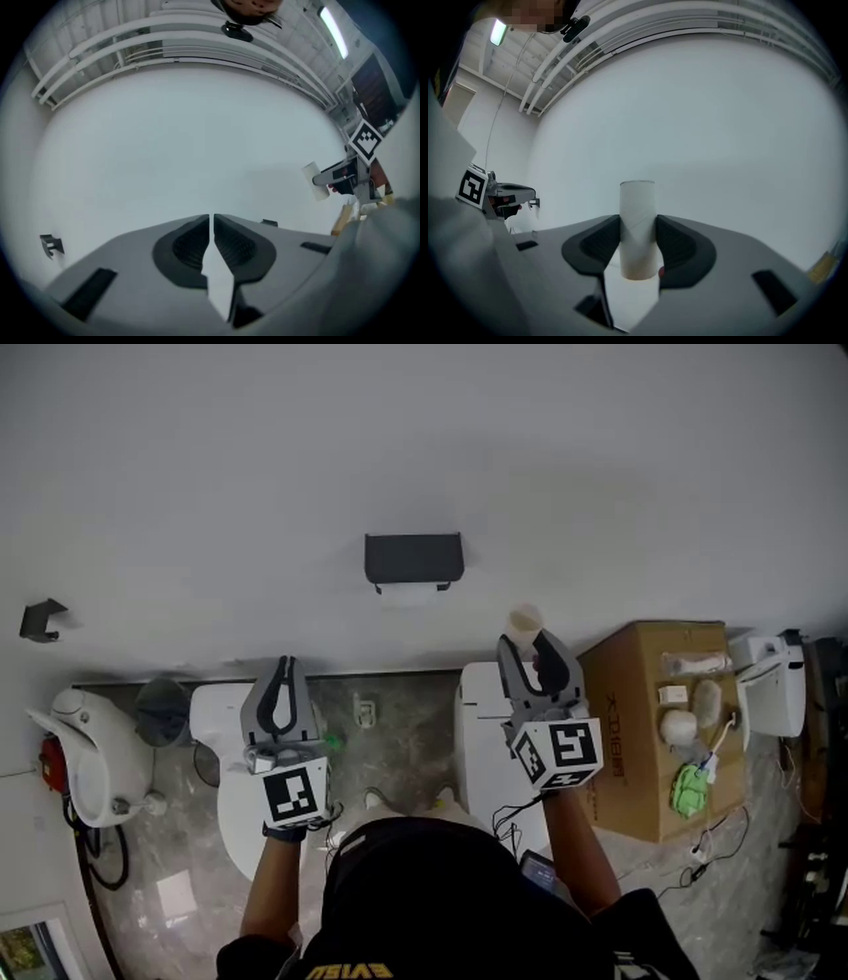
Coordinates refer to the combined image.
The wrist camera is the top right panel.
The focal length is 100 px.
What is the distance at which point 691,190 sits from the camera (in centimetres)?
28.4

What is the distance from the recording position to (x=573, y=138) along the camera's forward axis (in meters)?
0.590

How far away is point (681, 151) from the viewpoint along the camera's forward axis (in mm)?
317

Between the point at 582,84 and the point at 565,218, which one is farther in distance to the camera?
the point at 582,84

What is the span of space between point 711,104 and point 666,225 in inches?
17.70

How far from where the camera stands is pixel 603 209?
0.392 metres

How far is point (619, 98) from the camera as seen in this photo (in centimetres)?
49.5

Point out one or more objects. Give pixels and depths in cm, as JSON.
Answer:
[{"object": "bare cardboard tube", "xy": [638, 220], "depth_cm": 9.8}]

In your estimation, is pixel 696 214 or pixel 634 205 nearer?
pixel 634 205

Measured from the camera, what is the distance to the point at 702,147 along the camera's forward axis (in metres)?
0.292

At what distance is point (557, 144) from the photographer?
699mm

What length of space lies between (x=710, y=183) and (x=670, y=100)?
0.362m

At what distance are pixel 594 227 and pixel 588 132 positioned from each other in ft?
1.930

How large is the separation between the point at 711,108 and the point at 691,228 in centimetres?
43.0

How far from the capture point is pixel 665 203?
30.5cm

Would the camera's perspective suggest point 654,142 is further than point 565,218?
No

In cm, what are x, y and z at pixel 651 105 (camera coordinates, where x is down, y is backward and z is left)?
(-27.1, -39.9, -6.0)

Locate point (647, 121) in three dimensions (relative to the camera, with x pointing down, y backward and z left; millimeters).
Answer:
(-185, -391, -37)
